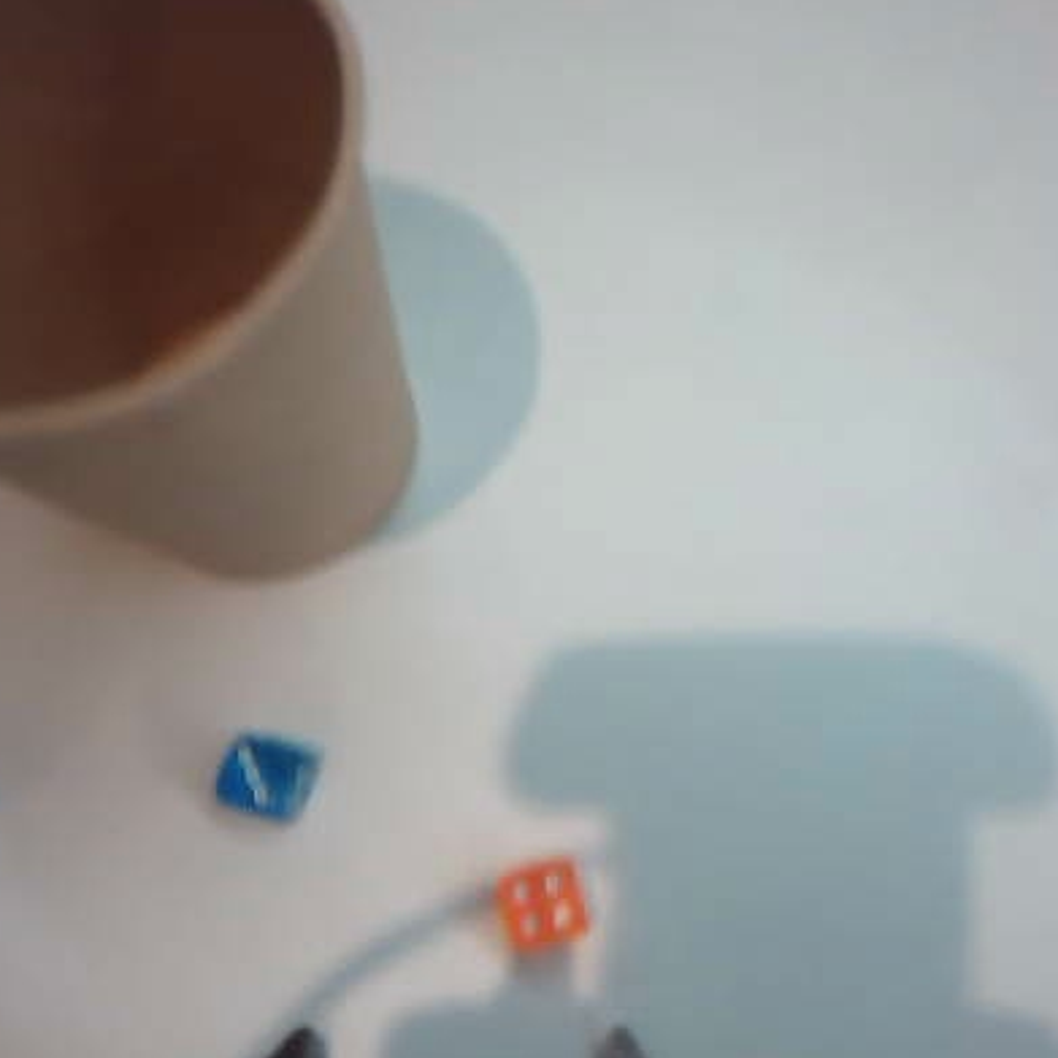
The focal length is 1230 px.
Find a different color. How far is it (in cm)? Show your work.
Position in the image: (545, 910)
Endpoints: (501, 919), (583, 891)
Apparent size = √((583 − 501)² + (919 − 891)²) = 87 px
True size ≈ 1.3 cm
Distance from the camera = focal length × true size ÷ apparent size = 1230 × 1.3 ÷ 87 = 18.4 cm
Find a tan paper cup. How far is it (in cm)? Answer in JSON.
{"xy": [77, 255], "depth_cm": 19.6}
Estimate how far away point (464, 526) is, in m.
0.218
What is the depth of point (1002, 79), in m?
0.239
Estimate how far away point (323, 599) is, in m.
0.215
